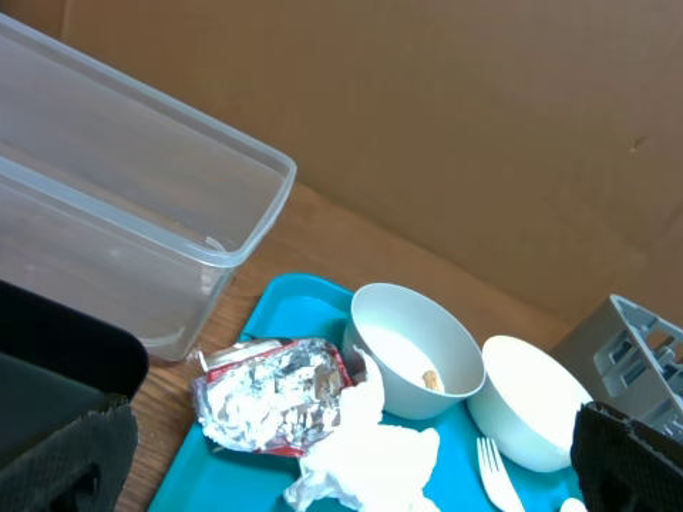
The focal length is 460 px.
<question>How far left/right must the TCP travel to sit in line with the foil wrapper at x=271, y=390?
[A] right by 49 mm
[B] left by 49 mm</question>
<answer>B</answer>
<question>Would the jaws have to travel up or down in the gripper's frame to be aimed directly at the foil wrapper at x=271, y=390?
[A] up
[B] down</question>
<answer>B</answer>
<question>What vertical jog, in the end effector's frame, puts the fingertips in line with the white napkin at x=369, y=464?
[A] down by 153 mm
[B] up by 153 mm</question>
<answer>A</answer>
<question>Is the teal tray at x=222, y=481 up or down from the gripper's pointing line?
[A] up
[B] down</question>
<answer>B</answer>
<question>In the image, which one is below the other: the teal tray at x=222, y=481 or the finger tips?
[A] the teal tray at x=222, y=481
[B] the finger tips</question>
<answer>A</answer>
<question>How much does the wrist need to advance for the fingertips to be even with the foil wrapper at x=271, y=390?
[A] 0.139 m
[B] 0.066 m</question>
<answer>A</answer>
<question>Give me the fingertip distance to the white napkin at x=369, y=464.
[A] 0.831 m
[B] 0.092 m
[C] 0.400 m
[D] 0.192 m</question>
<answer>D</answer>
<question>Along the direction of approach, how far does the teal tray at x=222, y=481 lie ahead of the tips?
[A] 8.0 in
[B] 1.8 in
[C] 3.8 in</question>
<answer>C</answer>
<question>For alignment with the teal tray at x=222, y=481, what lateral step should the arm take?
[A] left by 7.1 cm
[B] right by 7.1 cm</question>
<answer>A</answer>
